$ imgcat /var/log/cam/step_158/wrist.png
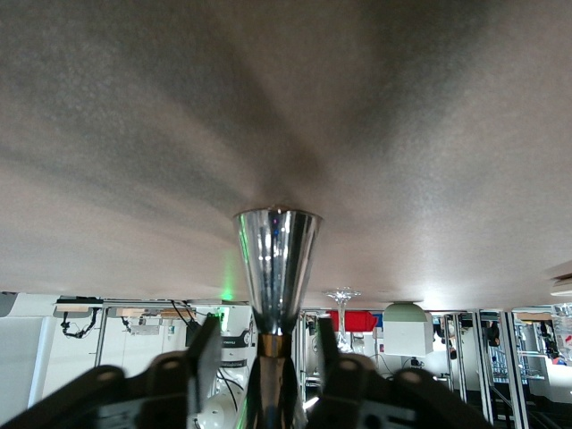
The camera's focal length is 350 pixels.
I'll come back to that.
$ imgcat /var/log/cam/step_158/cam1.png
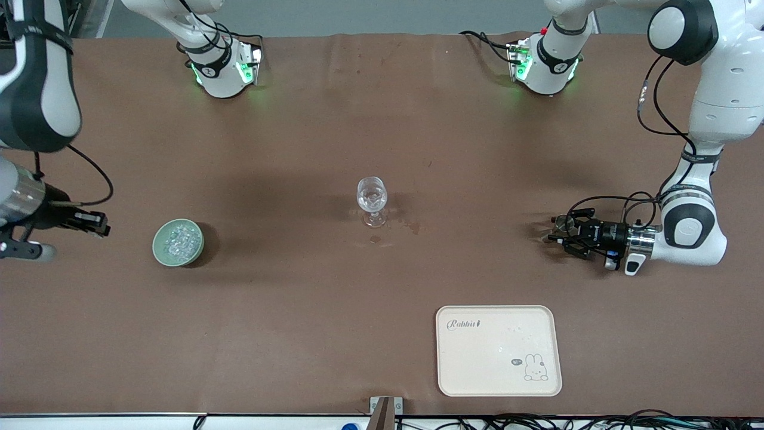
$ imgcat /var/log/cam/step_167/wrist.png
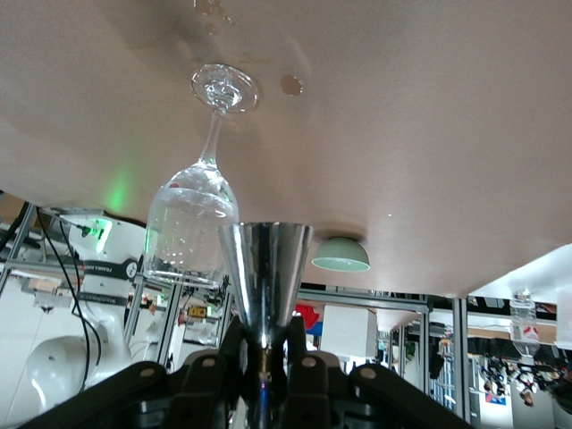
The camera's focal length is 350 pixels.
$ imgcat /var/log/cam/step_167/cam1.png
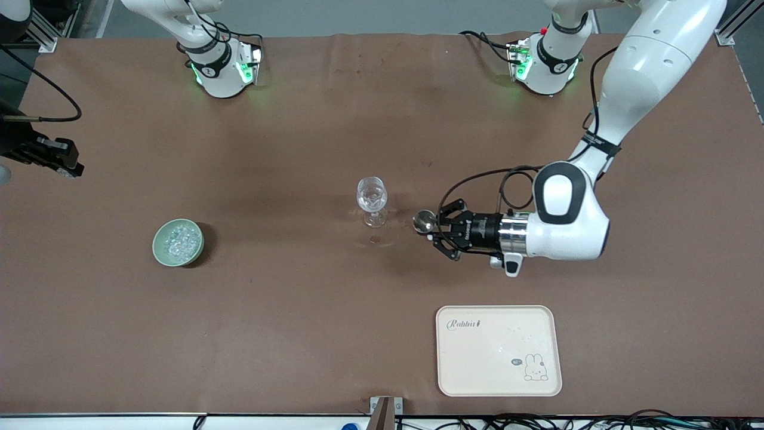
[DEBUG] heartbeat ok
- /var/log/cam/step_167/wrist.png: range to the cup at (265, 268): 13 cm.
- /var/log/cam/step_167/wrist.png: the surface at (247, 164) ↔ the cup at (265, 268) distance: 39 cm.
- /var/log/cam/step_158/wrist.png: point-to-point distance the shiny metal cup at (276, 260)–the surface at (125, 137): 7 cm.
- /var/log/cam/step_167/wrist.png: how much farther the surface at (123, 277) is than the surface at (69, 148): 32 cm.
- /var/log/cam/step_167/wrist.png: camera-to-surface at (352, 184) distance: 52 cm.
